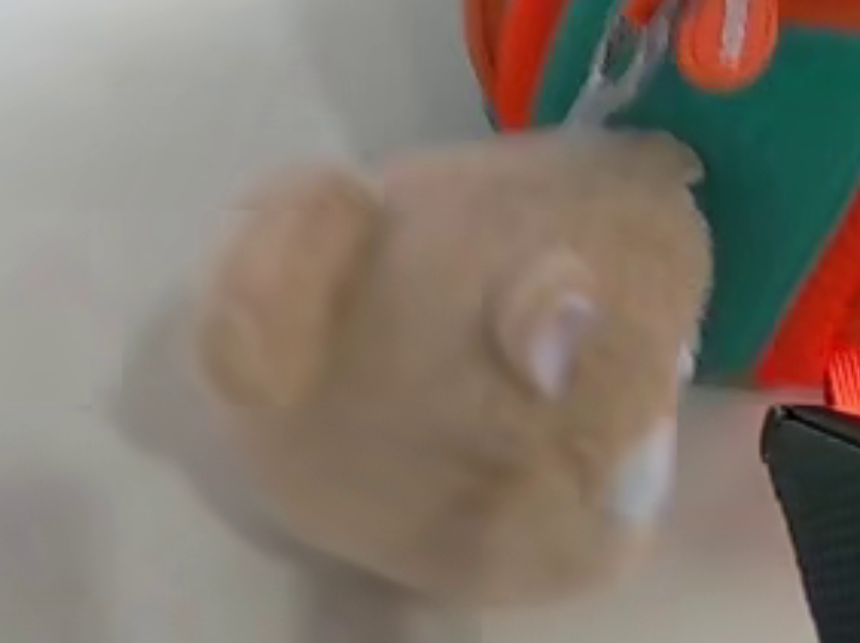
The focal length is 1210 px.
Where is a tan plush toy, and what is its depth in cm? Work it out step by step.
Position in the image: (446, 342)
Edge pixels: (204, 381), (691, 360)
Size in pixels = sqrt((691 - 204)^2 + (381 - 360)^2) = 487 px
Actual size ≈ 5.8 cm
Depth = focal length * actual size / size in pixels = 1210 * 5.8 / 487 = 14.4 cm
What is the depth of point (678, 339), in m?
0.141
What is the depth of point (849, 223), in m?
0.157
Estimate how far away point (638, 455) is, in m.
0.141
